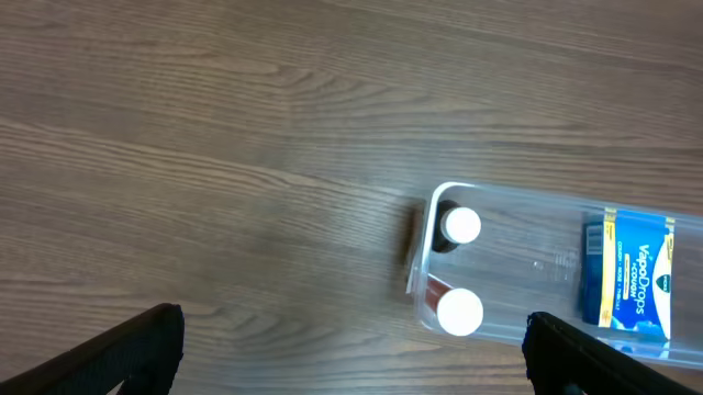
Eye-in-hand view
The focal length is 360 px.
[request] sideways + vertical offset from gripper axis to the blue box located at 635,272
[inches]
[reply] 11.6 inches to the right / 6.3 inches down.
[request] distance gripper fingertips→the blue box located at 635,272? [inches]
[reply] 15.9 inches.
